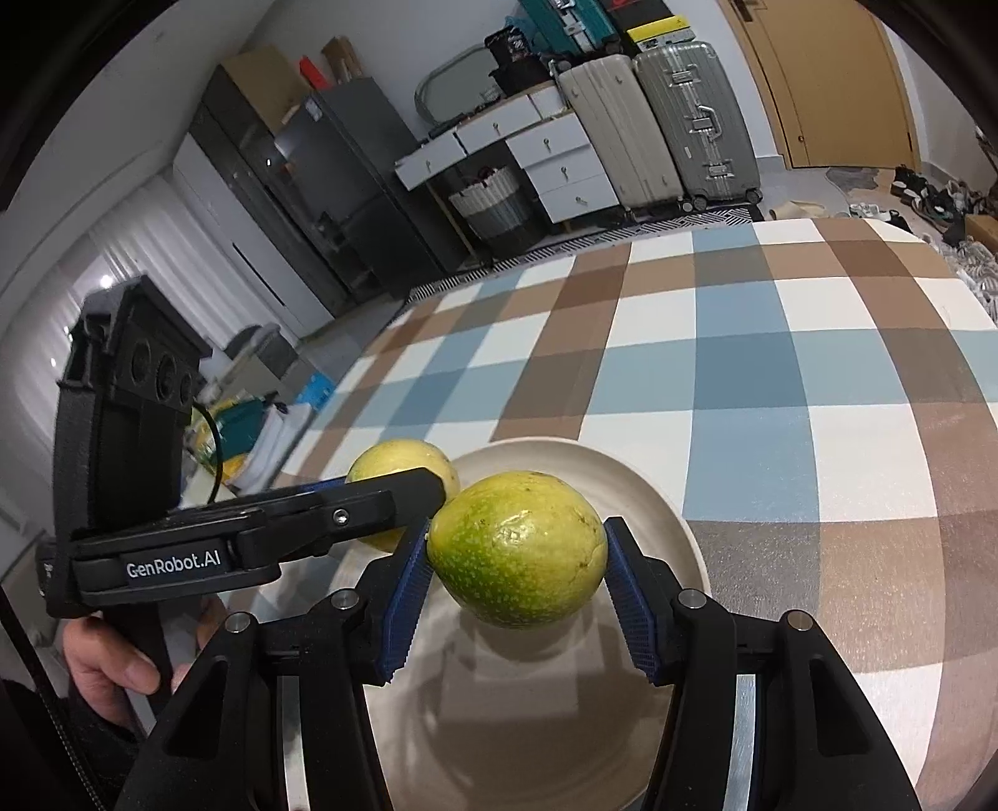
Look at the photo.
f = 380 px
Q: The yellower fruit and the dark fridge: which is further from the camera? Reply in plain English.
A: I think the dark fridge.
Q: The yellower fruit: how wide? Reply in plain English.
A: Somewhere near 4.7 centimetres.
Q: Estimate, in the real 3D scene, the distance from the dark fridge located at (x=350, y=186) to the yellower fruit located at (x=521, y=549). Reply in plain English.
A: Best guess: 231.8 centimetres.
